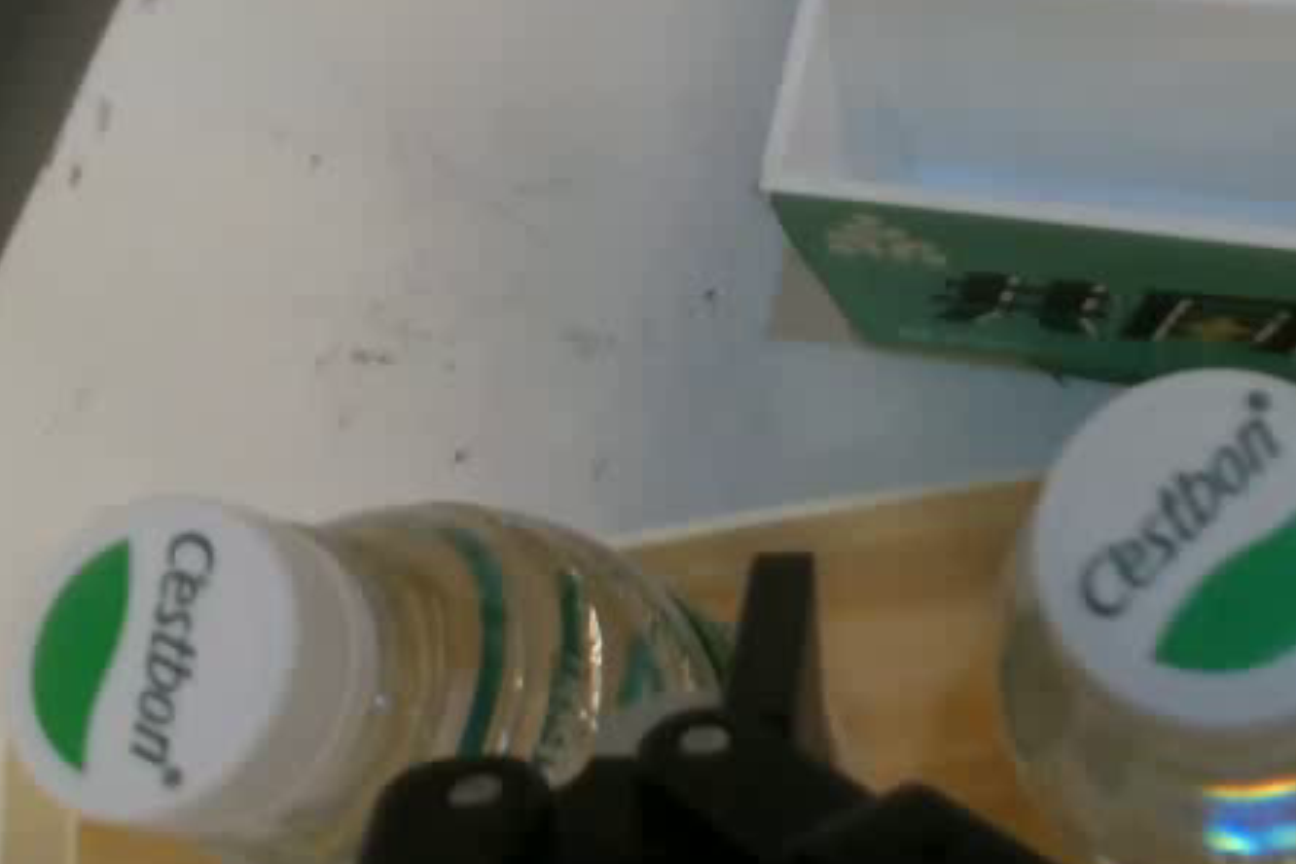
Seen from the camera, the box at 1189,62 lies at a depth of 30.9 cm.
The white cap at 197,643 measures 3.4 cm across.
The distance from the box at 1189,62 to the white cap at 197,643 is 19.8 cm.
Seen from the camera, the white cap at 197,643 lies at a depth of 17.0 cm.
